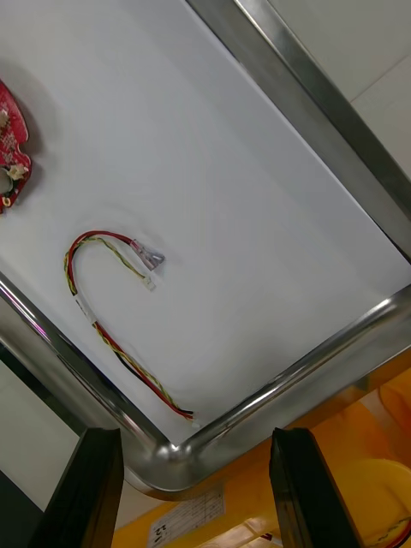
Prompt: How far off is point (x=306, y=217) from point (x=264, y=202)? (Unit: centimeters) Leave out the unit.
Response: 2.7

Prompt: How far off is point (x=149, y=7) from point (x=283, y=342)? (Unit: centimeters) Leave out the unit.
Response: 21.8

Prompt: How far off is point (x=270, y=149) from point (x=245, y=141)? (Unit: centimeters) Leave out the unit.
Response: 1.5

Prompt: Range to point (x=306, y=217)? (Unit: centimeters) Leave out the unit.
Response: 20.6

